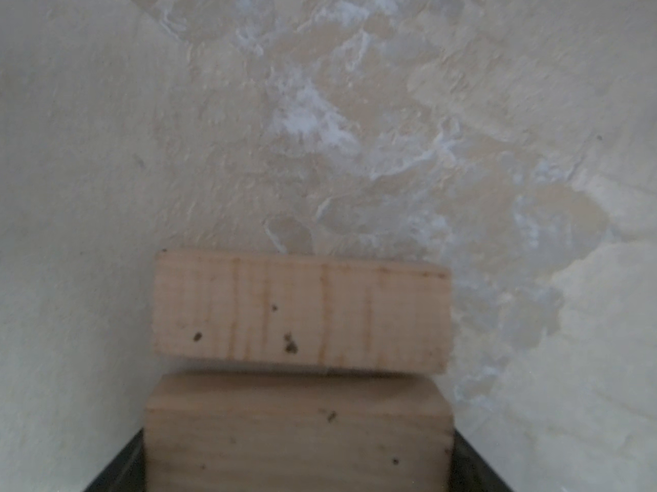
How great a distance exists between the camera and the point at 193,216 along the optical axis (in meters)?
0.10

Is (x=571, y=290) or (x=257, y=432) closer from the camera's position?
(x=257, y=432)

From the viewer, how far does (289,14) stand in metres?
0.10

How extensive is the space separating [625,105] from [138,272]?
15.0cm

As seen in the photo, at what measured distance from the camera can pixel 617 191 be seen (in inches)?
4.22

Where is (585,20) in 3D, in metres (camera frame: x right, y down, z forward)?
(0.075, -0.063, 0.104)

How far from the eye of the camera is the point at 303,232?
0.331ft

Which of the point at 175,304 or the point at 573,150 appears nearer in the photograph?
the point at 175,304

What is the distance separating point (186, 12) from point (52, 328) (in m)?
0.10

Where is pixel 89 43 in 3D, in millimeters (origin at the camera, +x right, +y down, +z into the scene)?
(-72, -57, 93)

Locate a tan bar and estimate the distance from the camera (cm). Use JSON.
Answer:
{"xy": [298, 429], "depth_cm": 8.6}

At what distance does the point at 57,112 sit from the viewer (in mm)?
93

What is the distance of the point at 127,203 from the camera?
9.7cm

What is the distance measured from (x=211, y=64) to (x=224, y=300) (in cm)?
6.5

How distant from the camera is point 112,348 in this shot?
0.10 metres

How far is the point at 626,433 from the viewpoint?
0.11 metres
